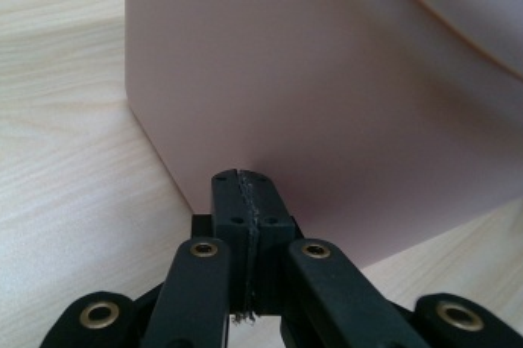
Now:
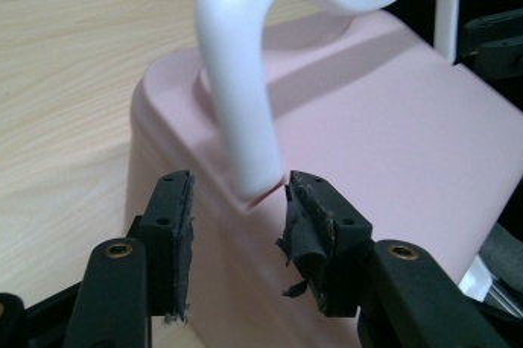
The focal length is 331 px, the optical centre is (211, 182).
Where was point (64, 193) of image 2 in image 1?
[117, 114]
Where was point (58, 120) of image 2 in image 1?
[118, 32]
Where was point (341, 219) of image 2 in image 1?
on the gripper
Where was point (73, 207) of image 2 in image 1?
[128, 132]
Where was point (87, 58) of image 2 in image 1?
out of view
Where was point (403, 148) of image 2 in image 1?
out of view
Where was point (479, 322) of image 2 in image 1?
on the gripper
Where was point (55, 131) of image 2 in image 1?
[113, 43]
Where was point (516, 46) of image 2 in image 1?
moved
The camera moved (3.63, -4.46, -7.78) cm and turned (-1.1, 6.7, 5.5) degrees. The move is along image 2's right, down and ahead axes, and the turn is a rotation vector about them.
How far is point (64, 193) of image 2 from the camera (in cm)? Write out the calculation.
In image 1: (117, 114)
Lens distortion: small
Corrected for the turn = (117, 114) rotated by (1.1, -6.7, -5.5) degrees = (66, 116)
Parallax in y = 116 − 193 = -77 px
Pixels from centre = 116 − 182 = -66 px
Depth = (focal length × move down − pixels from centre × move ahead) / parallax = (331 × (-4.46) − (-66) × (-7.78)) / (-77) = (-1476.26 − 513.48) / (-77) = -1989.74 / (-77) = 25.8 cm
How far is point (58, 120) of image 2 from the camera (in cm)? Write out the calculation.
In image 1: (118, 32)
Lens distortion: small
Corrected for the turn = (118, 32) rotated by (1.1, -6.7, -5.5) degrees = (58, 30)
Parallax in y = 30 − 120 = -90 px
Pixels from centre = 30 − 182 = -152 px
Depth = (focal length × move down − pixels from centre × move ahead) / parallax = (331 × (-4.46) − (-152) × (-7.78)) / (-90) = (-1476.26 − 1182.56) / (-90) = -2658.82 / (-90) = 29.5 cm
